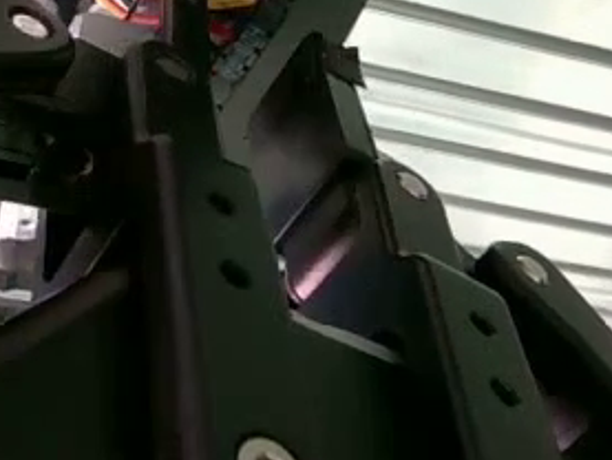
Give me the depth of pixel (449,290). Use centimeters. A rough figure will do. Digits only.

10

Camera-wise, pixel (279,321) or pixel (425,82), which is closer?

pixel (279,321)

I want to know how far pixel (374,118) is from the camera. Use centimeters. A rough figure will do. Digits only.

46

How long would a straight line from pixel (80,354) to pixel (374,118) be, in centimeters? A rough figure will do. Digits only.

39

